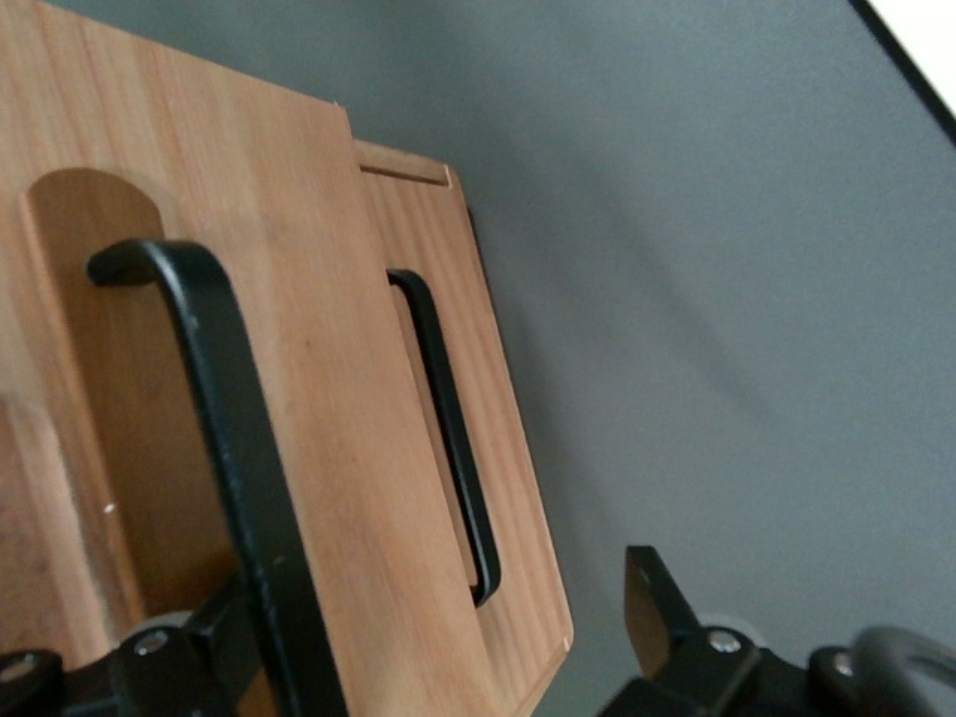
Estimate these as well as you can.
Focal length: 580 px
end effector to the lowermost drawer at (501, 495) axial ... 17.9 centimetres
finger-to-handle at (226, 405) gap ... 7.7 centimetres
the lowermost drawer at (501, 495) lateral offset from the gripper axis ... 1.8 centimetres right
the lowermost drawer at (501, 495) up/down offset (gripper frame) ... 5.0 centimetres down
